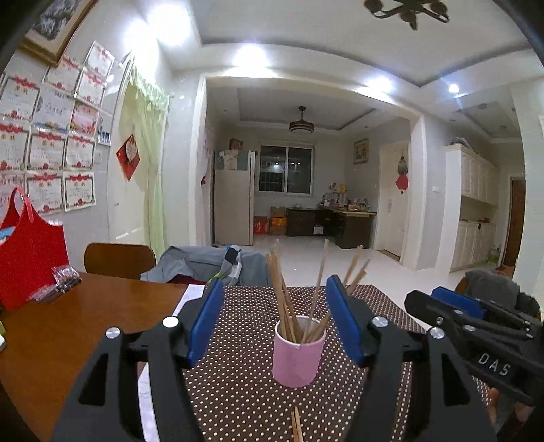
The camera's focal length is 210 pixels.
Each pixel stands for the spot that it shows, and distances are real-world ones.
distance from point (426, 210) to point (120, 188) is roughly 11.6 ft
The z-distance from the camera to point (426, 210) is 7.8 ft.
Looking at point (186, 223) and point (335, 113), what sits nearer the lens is point (186, 223).
